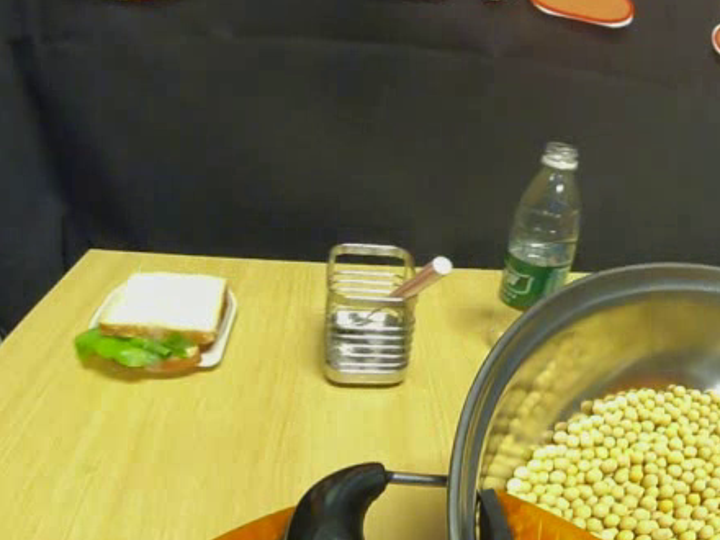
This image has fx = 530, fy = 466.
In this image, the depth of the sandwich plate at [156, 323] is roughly 43 centimetres.
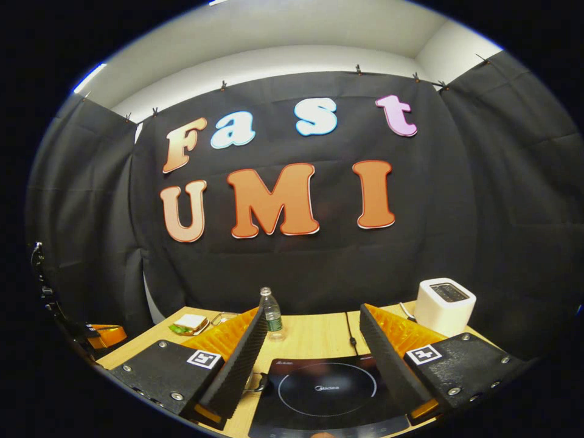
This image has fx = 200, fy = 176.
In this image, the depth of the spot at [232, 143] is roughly 83 centimetres.
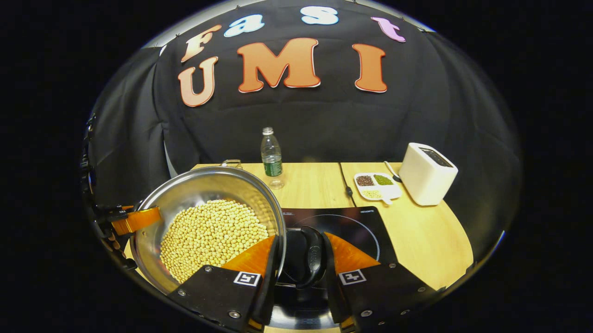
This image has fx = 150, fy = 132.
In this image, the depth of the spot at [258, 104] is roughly 62 centimetres.
